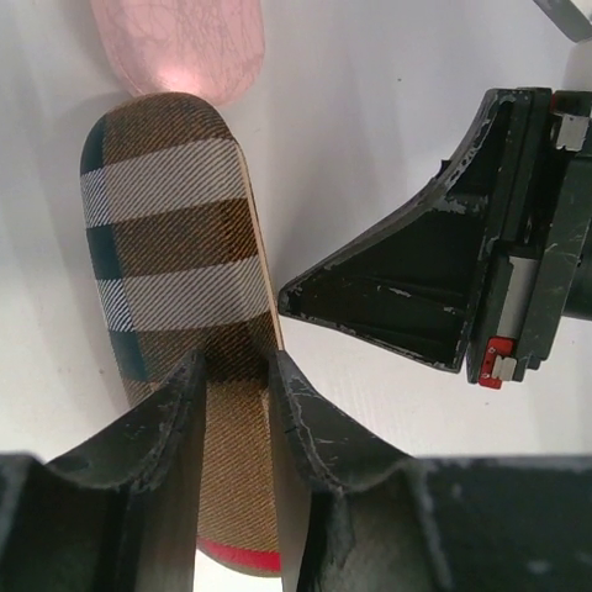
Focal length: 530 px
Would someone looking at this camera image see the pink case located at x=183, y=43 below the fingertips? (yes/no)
no
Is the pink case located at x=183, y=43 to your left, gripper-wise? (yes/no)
yes
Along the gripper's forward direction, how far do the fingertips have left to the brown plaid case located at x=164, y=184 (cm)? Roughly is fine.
approx. 3 centimeters
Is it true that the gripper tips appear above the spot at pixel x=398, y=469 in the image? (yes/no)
yes
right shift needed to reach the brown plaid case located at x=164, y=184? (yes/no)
no
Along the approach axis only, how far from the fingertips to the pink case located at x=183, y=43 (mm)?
approx. 100 millimeters
